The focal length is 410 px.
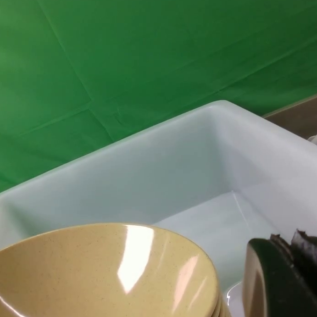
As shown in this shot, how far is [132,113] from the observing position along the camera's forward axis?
681 mm

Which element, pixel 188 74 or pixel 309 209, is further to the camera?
pixel 188 74

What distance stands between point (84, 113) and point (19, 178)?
160 mm

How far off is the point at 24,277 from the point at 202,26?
458 mm

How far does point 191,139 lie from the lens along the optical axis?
0.655m

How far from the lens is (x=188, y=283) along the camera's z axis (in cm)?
32.8

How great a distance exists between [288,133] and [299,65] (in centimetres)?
27.6

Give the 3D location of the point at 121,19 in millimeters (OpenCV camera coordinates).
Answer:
(-57, -213, 635)

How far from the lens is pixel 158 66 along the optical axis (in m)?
0.664

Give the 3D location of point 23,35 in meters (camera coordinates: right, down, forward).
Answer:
(-0.206, -0.189, 0.623)

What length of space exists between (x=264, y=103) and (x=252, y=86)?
37 millimetres

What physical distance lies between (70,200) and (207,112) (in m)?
0.259

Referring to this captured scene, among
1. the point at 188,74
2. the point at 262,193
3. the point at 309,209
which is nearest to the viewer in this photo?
the point at 309,209

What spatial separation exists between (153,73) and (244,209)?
0.254 meters

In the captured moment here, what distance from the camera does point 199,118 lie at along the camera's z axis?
2.122 feet

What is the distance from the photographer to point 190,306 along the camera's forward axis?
303 millimetres

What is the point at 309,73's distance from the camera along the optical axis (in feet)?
2.290

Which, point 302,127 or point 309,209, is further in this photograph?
point 302,127

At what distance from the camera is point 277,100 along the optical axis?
70.5 cm

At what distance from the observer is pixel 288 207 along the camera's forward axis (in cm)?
47.6

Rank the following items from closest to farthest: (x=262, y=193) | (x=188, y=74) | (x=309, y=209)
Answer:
(x=309, y=209) < (x=262, y=193) < (x=188, y=74)

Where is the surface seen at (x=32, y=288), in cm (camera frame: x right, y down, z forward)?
(-11.9, 12.3, 38.4)
